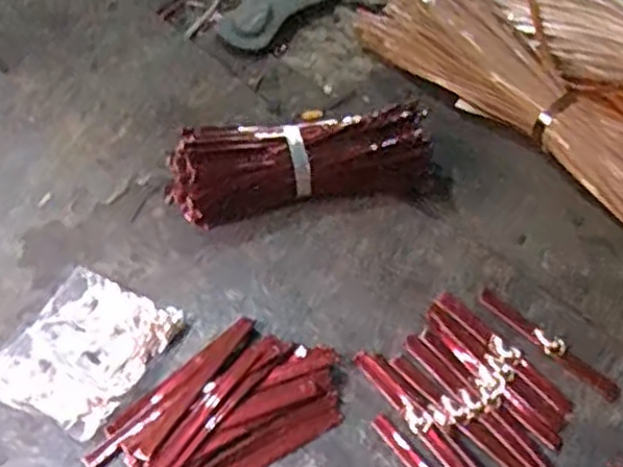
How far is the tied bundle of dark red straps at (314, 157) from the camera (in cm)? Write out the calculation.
Edge pixels: (167, 187), (431, 157)
Physical size ≈ 25.6 cm
Apparent size = sqrt((431 - 167)^2 + (187 - 157)^2) = 266 px
Focal length ≈ 770 px
Depth = focal length * physical size / apparent size = 770 * 25.6 / 266 = 74.1 cm
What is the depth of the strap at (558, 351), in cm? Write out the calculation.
Edge pixels: (481, 292), (619, 396)
Physical size ≈ 14.6 cm
Apparent size = sqrt((619 - 481)^2 + (396 - 292)^2) = 173 px
Depth = focal length * physical size / apparent size = 770 * 14.6 / 173 = 65.0 cm
